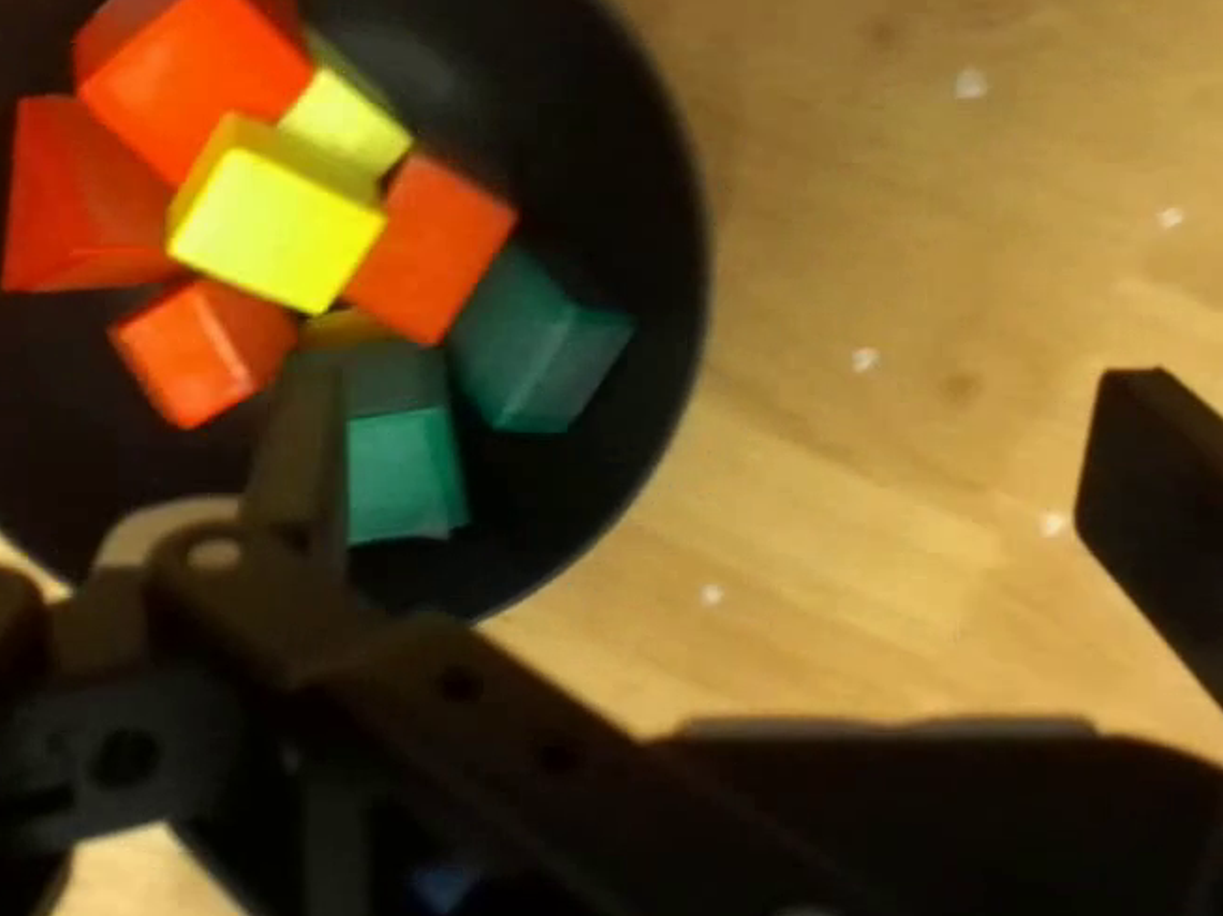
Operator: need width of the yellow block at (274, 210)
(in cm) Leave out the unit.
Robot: 3.9
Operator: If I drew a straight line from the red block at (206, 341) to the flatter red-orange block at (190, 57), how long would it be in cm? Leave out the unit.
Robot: 6.6
